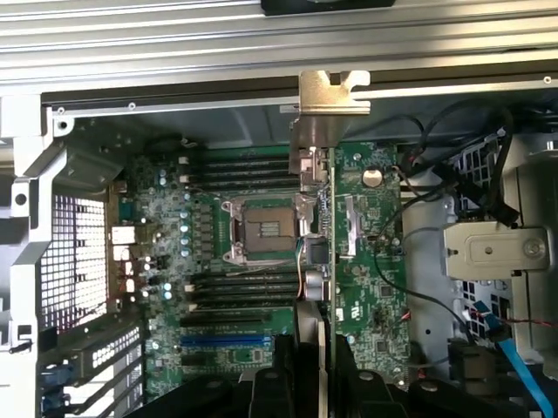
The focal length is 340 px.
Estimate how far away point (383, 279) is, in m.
0.35
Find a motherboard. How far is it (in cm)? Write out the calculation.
Location: (233, 234)
Opposite edges: (122, 274), (402, 258)
Size in pixels = sqrt((402 - 122)**2 + (274 - 258)**2) = 280 px
True size ~ 29.9 cm
Distance = focal length * true size / size in pixels = 340 * 29.9 / 280 = 36.3 cm
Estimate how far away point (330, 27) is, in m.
0.41
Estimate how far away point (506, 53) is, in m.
0.39
